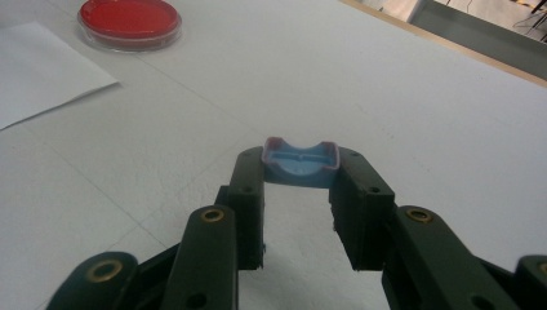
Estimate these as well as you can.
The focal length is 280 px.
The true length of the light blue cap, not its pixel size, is 2cm.
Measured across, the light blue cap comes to 1cm.
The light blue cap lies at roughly 8cm from the camera.
